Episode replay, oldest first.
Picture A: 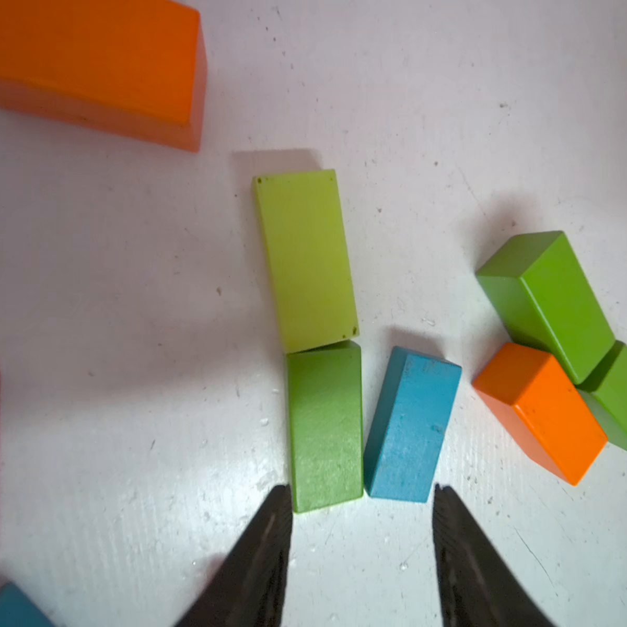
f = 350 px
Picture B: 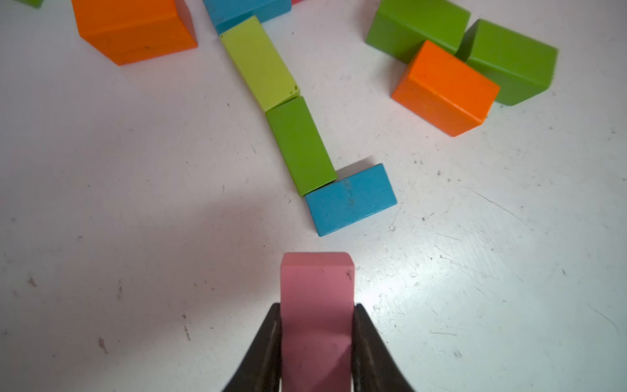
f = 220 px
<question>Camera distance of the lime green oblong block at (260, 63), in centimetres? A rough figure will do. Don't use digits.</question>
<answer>fifteen centimetres</answer>
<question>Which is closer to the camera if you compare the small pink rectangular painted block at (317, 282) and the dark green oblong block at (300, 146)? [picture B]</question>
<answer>the small pink rectangular painted block</answer>
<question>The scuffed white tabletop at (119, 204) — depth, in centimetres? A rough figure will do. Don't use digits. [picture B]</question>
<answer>sixteen centimetres</answer>
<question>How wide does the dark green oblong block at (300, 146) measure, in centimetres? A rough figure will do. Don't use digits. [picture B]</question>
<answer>three centimetres</answer>
